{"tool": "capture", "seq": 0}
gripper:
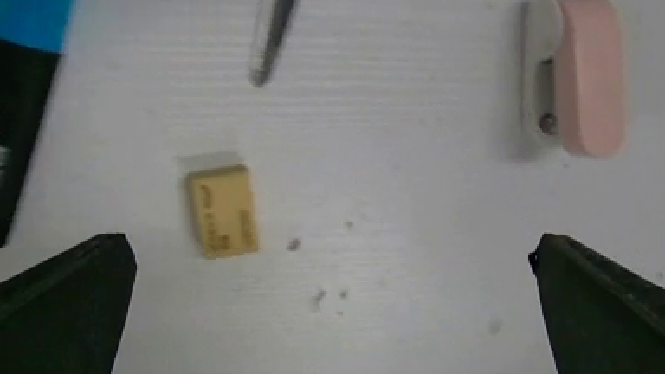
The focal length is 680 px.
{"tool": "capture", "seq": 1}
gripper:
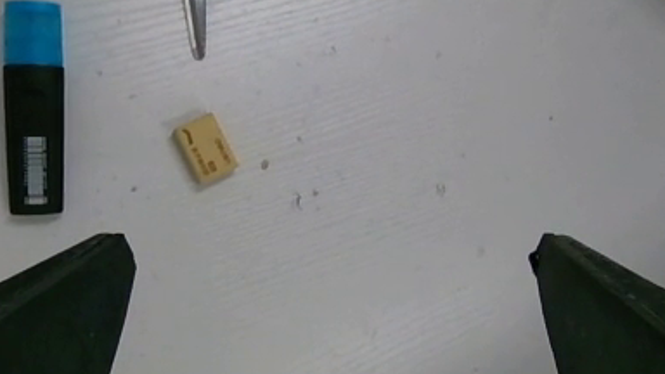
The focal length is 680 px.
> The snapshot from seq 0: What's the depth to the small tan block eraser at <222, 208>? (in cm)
25.5cm.
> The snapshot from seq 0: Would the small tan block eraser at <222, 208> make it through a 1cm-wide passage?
No.
